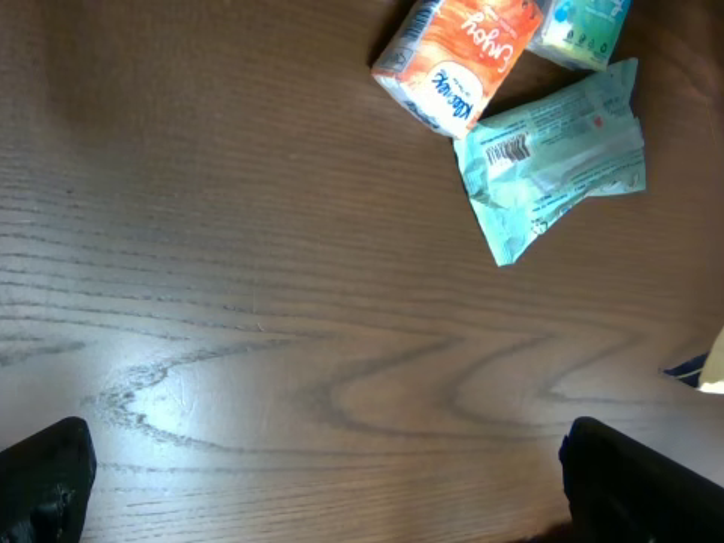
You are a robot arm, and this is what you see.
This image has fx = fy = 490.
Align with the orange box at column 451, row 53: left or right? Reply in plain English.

For the orange box at column 451, row 53, it's right.

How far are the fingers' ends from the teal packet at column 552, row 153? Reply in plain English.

22.8 centimetres, roughly.

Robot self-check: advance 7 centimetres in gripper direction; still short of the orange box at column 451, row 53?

yep

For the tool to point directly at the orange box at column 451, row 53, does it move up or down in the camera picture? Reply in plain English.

Should be up.

